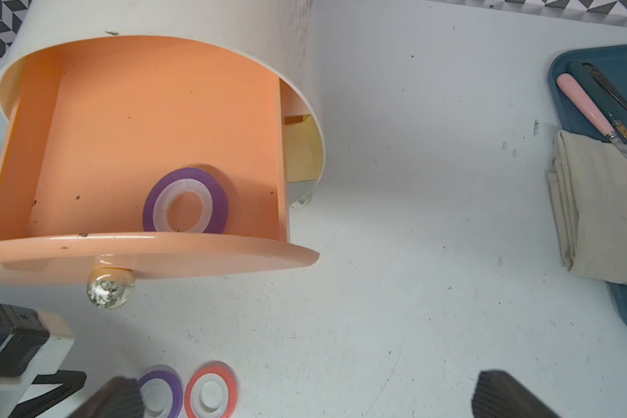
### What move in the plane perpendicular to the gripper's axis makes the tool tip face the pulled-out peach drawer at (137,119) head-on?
0.108 m left and 0.016 m up.

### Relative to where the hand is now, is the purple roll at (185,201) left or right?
Left.

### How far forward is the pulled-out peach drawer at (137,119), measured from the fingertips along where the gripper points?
About 0.179 m.

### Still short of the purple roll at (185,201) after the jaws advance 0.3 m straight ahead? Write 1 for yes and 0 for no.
0

